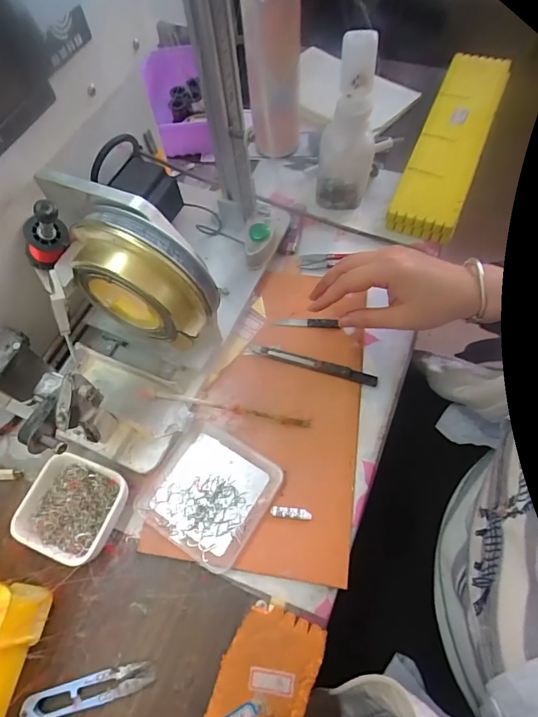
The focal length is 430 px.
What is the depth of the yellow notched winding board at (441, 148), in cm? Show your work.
Endpoints: (480, 55), (415, 236)
Real size ~ 26.4 cm
Size in the image = sqrt((480 - 415)**2 + (236 - 55)**2) = 192 px
Distance from the camera = focal length * real size / size in the image = 430 * 26.4 / 192 = 59.1 cm
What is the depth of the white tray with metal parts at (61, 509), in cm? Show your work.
Endpoints: (92, 461), (43, 556)
Real size ~ 9.8 cm
Size in the image = sqrt((92 - 43)**2 + (556 - 461)**2) = 107 px
Distance from the camera = focal length * real size / size in the image = 430 * 9.8 / 107 = 39.4 cm
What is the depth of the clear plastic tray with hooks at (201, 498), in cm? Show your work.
Endpoints: (243, 442), (175, 546)
Real size ~ 11.6 cm
Size in the image = sqrt((243 - 175)**2 + (546 - 442)**2) = 124 px
Distance from the camera = focal length * real size / size in the image = 430 * 11.6 / 124 = 40.2 cm
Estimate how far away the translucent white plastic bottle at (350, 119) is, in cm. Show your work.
Endpoints: (358, 29), (344, 210)
Real size ~ 20.8 cm
Size in the image = sqrt((358 - 344)**2 + (210 - 29)**2) = 182 px
Distance from the camera = focal length * real size / size in the image = 430 * 20.8 / 182 = 49.1 cm
